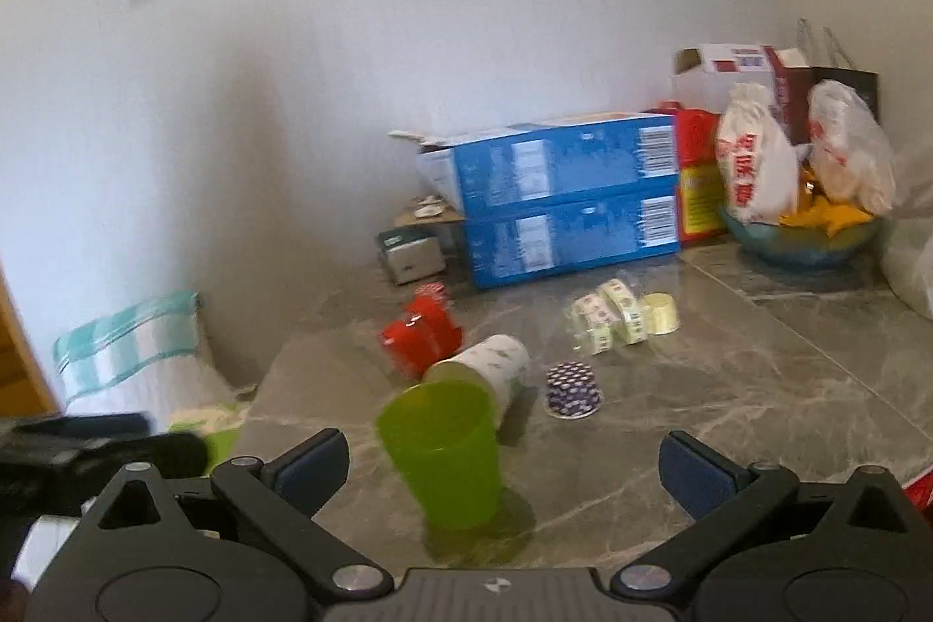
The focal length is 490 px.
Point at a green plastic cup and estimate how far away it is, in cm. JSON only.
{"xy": [435, 432], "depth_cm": 31.5}
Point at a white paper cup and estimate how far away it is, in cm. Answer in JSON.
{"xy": [497, 364], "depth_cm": 38.8}
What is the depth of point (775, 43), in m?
0.827
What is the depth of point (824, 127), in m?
0.467
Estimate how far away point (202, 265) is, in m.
0.848
